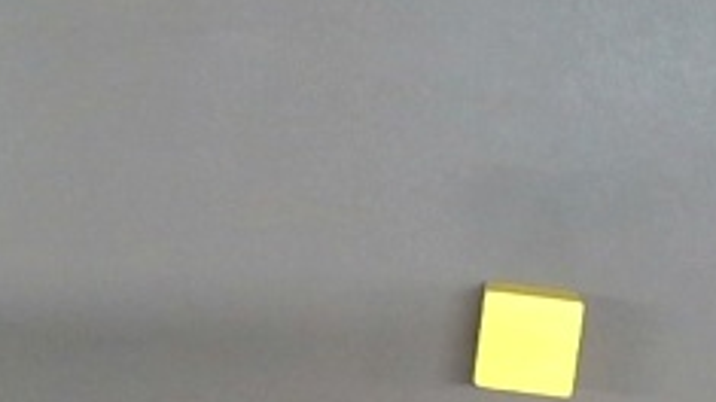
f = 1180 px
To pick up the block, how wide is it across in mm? 53 millimetres
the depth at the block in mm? 590 millimetres
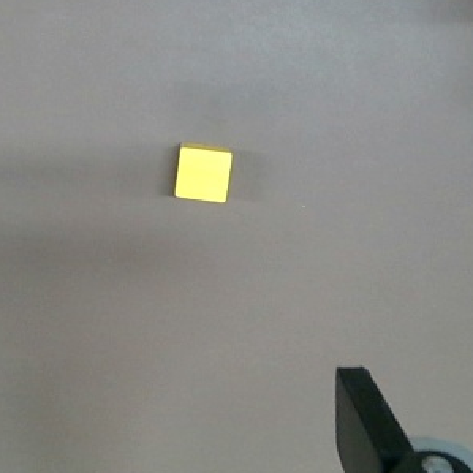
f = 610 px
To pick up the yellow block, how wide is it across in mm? 55 millimetres
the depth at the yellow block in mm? 590 millimetres
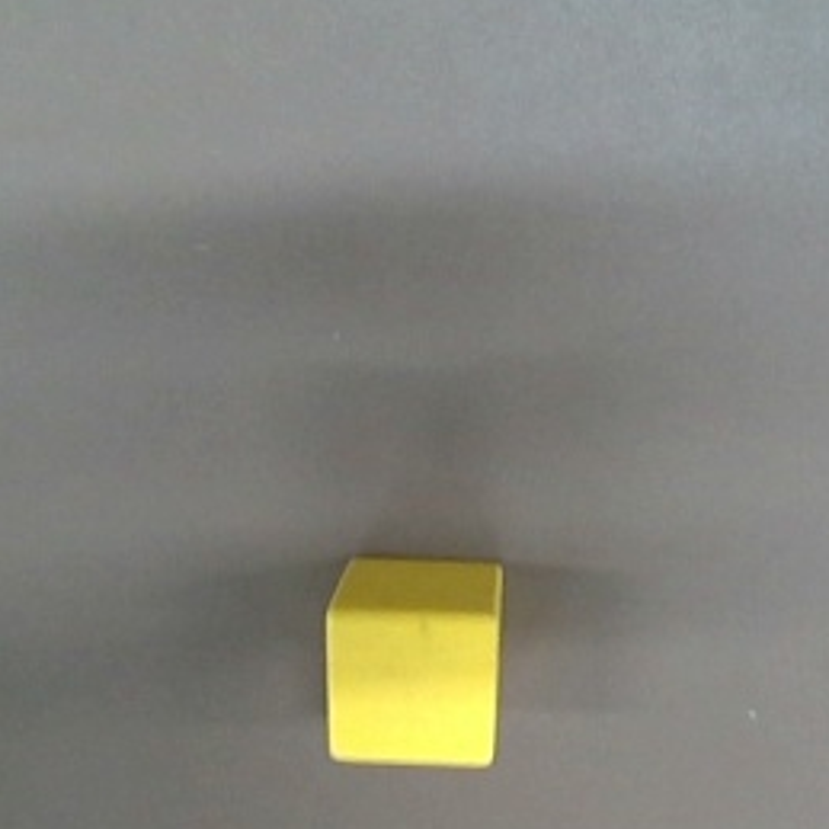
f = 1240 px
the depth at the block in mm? 363 millimetres
